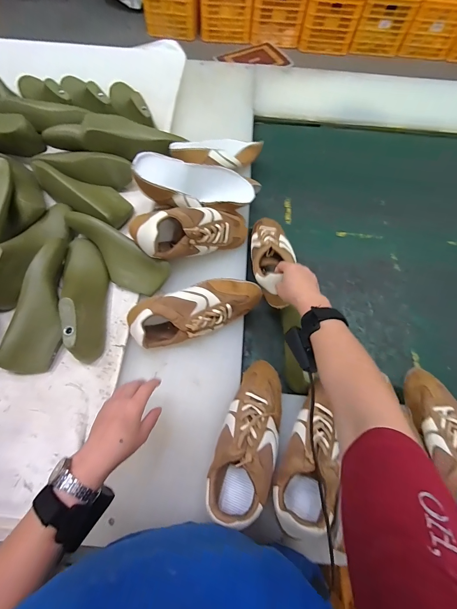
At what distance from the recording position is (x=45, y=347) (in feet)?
1.765

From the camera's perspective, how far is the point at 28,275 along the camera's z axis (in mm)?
542

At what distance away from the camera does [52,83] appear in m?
0.749

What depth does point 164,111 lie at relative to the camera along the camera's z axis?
33.84 inches

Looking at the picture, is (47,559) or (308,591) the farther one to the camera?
(47,559)

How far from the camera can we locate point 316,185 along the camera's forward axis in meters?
0.883

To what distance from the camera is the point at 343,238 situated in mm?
766

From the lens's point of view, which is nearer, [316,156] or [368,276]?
[368,276]

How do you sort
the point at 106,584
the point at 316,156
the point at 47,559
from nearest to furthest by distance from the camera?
1. the point at 106,584
2. the point at 47,559
3. the point at 316,156

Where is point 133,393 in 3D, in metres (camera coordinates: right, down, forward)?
(-0.137, 0.128, 0.422)

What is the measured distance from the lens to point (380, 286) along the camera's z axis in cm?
71.3

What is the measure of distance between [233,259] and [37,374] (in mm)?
460

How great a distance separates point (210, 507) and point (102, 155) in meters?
0.764

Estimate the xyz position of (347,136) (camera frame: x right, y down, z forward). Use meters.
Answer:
(0.396, -0.559, 0.944)

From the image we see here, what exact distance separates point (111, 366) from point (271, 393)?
303 millimetres

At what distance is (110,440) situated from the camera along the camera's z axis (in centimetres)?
37.0

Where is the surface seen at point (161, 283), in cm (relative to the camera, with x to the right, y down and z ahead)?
(-14.3, -4.5, 60.8)

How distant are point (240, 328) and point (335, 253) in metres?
0.330

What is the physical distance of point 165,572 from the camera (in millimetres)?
225

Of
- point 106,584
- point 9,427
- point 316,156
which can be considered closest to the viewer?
point 106,584

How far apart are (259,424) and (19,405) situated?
433mm

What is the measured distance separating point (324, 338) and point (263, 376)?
0.188 metres
